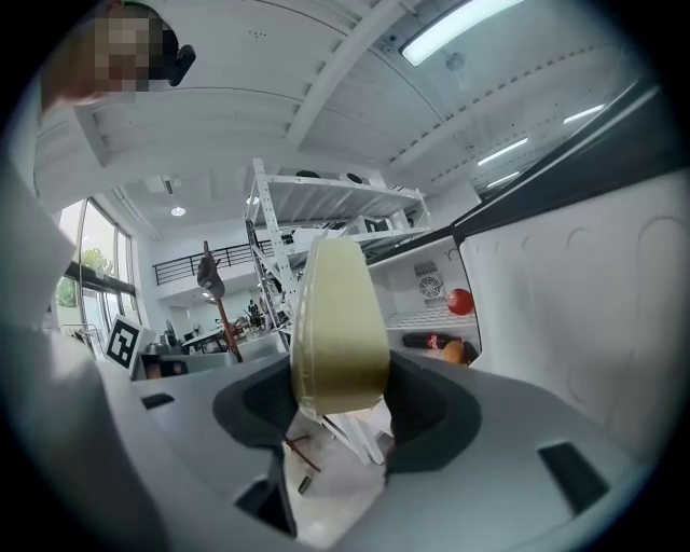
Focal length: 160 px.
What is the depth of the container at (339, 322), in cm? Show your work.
True size ≈ 4.9 cm
Edges: (292, 326), (384, 326)
Size in the image = 384 − 292 = 92 px
Depth = focal length × true size / size in the image = 160 × 4.9 / 92 = 8.5 cm
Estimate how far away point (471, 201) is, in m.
3.668
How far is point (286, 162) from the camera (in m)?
1.529
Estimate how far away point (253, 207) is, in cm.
99.4
